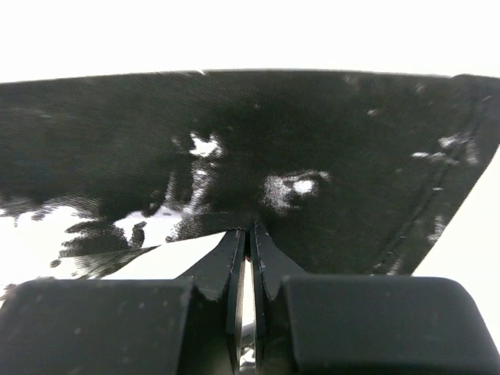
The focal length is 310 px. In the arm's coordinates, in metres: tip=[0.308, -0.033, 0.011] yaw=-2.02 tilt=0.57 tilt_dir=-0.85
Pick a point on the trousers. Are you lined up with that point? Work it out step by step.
Trousers: at (312, 141)
Spot straight below the gripper: (244, 223)
Gap right in the image ~ 0.034 m
Gap up in the image ~ 0.041 m
Image right, in the arm's axes = (cos(yaw), sin(yaw)) = (cos(-2.02), sin(-2.02)) = (-0.434, -0.901)
Image up, in the arm's axes = (-sin(yaw), cos(yaw)) = (0.901, -0.434)
Move = gap right * image right + gap up * image up = 0.034 * (-0.434, -0.901) + 0.041 * (0.901, -0.434) = (0.022, -0.048) m
Target = tip + move = (0.308, -0.033) + (0.022, -0.048) = (0.330, -0.081) m
Length of the move = sqrt(0.022**2 + (-0.048)**2) = 0.053 m
Lined up (within 0.02 m)? 0.053 >= 0.02, so no
